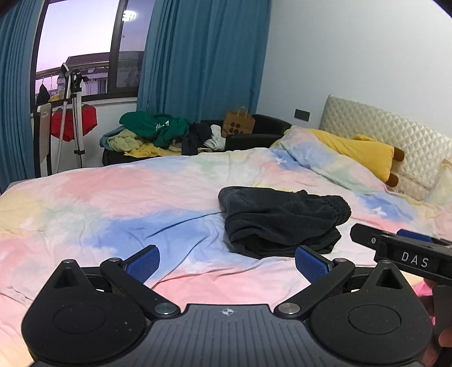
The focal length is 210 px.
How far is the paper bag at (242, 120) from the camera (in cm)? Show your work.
Real span: about 33.7 cm
Endpoints: (222, 124), (254, 119)
Span in the image = sqrt((254 - 222)^2 + (124 - 119)^2) = 32 px
Distance = focal length * real span / span in the image = 210 * 33.7 / 32 = 221.2 cm
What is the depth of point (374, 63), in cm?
113.5
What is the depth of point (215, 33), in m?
1.803
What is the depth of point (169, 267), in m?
0.424
